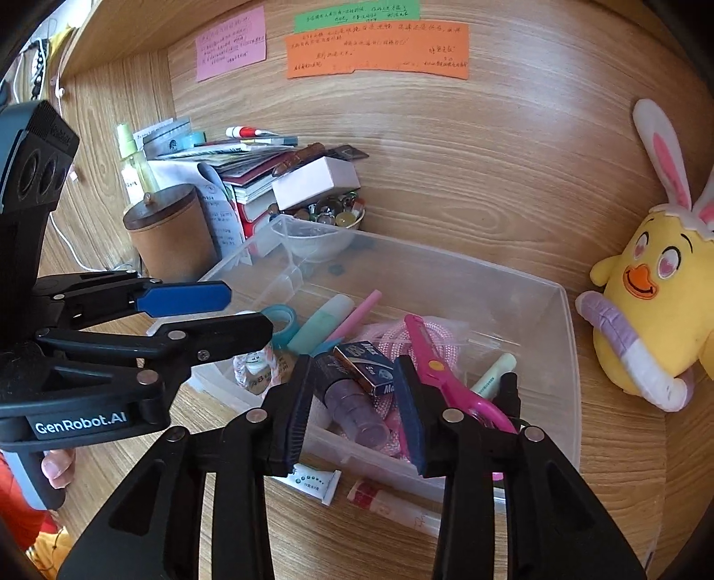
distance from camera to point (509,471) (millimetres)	57
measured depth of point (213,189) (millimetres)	251
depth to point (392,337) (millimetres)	198
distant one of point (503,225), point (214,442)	point (503,225)
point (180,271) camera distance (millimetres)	252
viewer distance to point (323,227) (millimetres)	233
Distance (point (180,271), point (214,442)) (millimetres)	243
